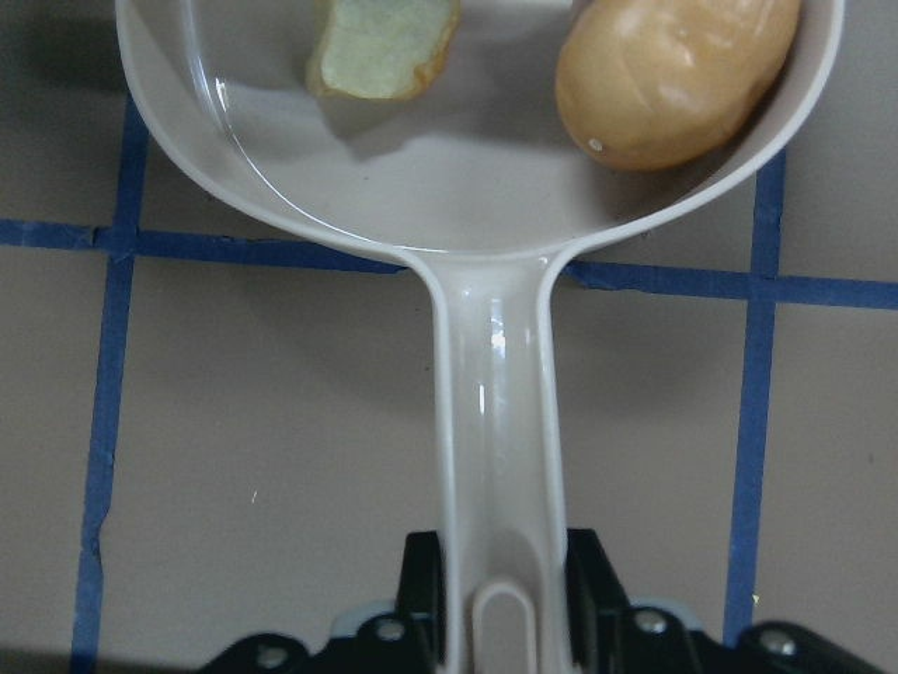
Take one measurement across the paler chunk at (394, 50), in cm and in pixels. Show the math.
Real size: about 4.5 cm
Endpoints: (313, 50), (446, 50)
Size in the image = 446 - 313 = 133 px
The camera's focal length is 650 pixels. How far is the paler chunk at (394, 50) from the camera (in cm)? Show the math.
Distance from the camera = focal length * real size / size in the image = 650 * 4.5 / 133 = 22.0 cm
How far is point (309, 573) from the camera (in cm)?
24.0
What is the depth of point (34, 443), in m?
0.246
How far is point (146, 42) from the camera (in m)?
0.194
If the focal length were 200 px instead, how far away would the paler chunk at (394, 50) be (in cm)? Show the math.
Distance from the camera = focal length * real size / size in the image = 200 * 4.5 / 133 = 6.8 cm
